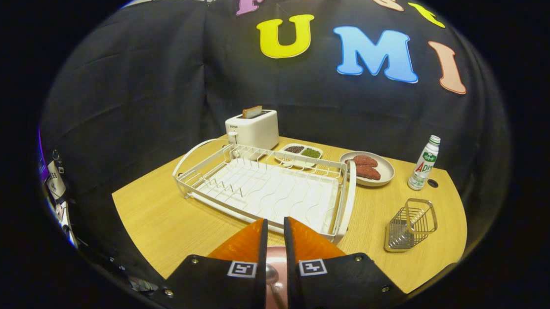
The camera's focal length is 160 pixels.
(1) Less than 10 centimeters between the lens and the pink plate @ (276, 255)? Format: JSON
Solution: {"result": false}
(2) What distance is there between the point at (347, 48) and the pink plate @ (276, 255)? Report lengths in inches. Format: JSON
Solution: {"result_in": 31.9}
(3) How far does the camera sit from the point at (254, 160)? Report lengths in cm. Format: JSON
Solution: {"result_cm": 57.1}
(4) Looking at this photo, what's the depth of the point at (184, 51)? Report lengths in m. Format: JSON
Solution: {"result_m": 0.647}
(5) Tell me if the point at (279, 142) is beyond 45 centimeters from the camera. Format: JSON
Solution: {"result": true}
